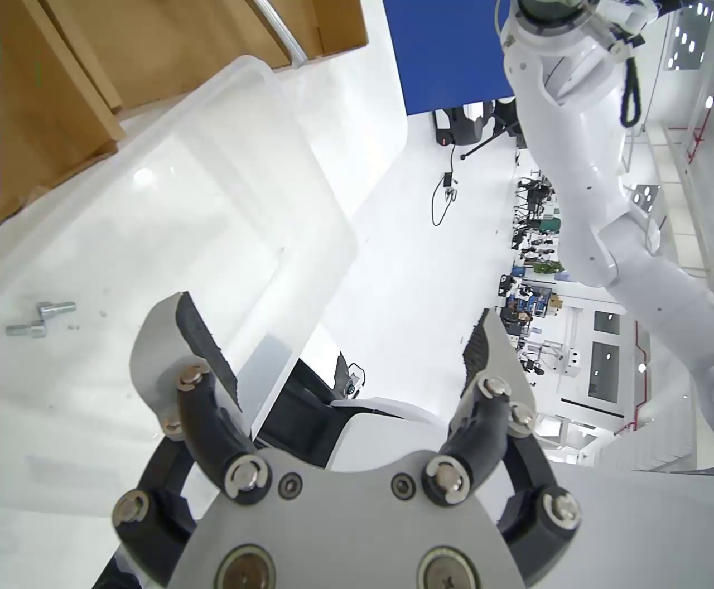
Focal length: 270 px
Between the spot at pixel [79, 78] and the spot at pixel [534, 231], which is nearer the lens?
the spot at pixel [79, 78]
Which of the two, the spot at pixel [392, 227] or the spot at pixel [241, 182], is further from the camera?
the spot at pixel [392, 227]
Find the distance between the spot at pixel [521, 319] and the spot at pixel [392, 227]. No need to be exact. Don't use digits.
five hundred thirty-eight centimetres
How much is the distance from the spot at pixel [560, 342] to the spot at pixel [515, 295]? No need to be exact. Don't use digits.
one hundred thirty-one centimetres
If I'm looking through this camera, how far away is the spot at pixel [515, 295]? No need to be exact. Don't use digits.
five hundred eighty-seven centimetres
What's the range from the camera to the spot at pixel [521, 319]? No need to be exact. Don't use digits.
five hundred eighty-three centimetres
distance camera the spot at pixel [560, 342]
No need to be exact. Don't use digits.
five hundred forty-three centimetres
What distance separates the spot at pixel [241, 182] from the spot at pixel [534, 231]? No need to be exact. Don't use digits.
six hundred seventy-one centimetres
